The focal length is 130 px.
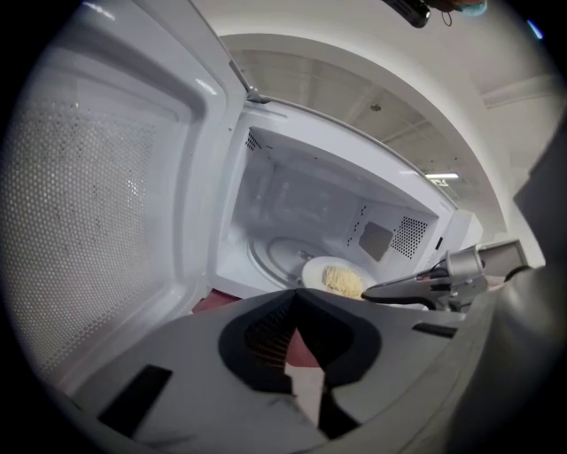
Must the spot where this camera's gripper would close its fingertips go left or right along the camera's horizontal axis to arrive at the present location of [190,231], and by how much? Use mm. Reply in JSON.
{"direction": "left", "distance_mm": 90}

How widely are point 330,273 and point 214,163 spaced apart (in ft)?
0.650

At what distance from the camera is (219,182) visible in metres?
0.113

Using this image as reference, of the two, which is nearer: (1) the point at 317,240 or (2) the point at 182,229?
(2) the point at 182,229

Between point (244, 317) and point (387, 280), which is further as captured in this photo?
point (387, 280)

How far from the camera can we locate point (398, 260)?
0.191 meters

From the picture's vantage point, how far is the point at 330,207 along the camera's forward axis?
38.0 cm

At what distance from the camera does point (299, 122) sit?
105mm

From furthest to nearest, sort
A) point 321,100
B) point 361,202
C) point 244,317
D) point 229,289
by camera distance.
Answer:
point 321,100, point 361,202, point 229,289, point 244,317

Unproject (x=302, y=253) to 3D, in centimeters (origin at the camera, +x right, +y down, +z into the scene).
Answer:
(2.8, 6.6, 29.6)

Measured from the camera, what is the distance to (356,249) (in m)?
0.333

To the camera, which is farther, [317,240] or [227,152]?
[317,240]

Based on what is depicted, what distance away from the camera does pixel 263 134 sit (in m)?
0.116

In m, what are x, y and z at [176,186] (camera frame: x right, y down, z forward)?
(-0.077, -0.025, 0.073)

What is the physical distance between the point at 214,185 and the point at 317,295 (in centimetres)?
12.2

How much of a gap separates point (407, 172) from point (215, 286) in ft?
0.906

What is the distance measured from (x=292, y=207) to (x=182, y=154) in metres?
0.320

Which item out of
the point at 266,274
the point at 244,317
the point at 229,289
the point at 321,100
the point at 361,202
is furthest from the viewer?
the point at 321,100

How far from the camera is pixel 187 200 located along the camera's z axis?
3.23 inches

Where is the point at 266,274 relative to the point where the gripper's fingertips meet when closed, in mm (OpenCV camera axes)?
(-44, 23, 82)

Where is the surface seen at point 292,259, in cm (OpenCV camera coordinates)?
(0.5, 7.0, 25.9)

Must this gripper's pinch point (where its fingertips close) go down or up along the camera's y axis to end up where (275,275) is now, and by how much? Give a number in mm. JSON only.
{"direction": "down", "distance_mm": 26}

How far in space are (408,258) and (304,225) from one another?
0.274 metres

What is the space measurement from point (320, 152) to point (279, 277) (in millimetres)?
175

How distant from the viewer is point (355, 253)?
33.0cm

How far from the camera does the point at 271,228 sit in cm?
36.3

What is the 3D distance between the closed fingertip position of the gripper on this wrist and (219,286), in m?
0.120
